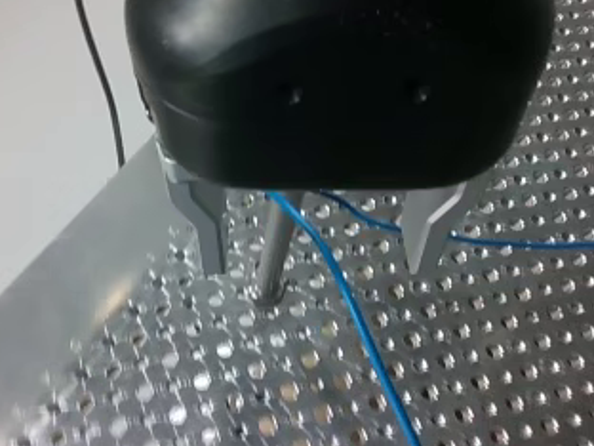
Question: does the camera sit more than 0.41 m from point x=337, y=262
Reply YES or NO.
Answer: NO.

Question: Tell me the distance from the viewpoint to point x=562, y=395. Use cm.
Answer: 31.2 cm.

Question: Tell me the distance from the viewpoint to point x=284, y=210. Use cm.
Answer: It's roughly 23.1 cm from the lens.

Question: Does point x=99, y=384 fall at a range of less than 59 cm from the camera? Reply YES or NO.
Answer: YES.

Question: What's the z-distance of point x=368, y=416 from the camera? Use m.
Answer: It's roughly 0.291 m from the lens.

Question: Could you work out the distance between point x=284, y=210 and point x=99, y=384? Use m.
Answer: The distance is about 0.136 m.

